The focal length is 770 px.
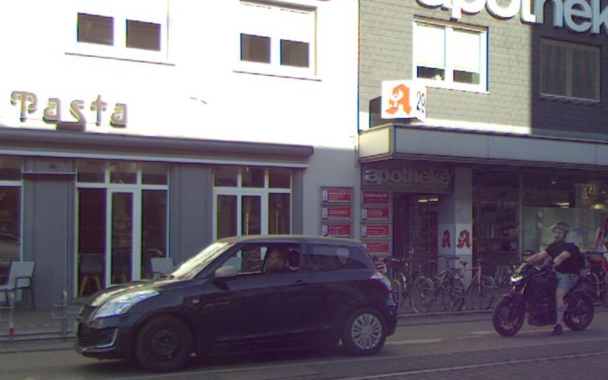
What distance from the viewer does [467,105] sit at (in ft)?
63.0

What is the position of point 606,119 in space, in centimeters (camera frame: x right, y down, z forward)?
(857, -195, 2098)

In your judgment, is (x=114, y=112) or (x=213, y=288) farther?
(x=114, y=112)

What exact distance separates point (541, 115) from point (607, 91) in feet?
8.41

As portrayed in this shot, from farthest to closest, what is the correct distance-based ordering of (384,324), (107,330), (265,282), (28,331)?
(28,331) > (384,324) > (265,282) > (107,330)

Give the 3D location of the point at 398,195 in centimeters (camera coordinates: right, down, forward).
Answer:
(267, 15, 2140)

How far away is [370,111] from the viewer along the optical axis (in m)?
18.2

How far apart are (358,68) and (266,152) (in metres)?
3.02

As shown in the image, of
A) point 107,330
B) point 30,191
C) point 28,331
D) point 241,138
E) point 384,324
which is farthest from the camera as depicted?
point 241,138

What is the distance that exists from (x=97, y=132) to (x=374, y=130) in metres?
5.74

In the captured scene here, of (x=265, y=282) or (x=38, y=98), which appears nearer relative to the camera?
(x=265, y=282)

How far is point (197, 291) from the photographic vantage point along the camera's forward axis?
8.75m

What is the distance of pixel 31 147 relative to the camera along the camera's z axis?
1538 cm

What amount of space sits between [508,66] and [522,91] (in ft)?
2.46

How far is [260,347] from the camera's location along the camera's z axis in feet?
32.7

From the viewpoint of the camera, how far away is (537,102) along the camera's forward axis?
20.0 meters

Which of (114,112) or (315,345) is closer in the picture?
(315,345)

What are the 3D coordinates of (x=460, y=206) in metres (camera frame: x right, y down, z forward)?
(3.96, 0.40, 19.10)

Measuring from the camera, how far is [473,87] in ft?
63.2

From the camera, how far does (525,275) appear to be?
37.1 ft

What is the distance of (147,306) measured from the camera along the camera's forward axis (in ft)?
28.2

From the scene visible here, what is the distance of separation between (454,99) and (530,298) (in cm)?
846

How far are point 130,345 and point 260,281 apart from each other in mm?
1535
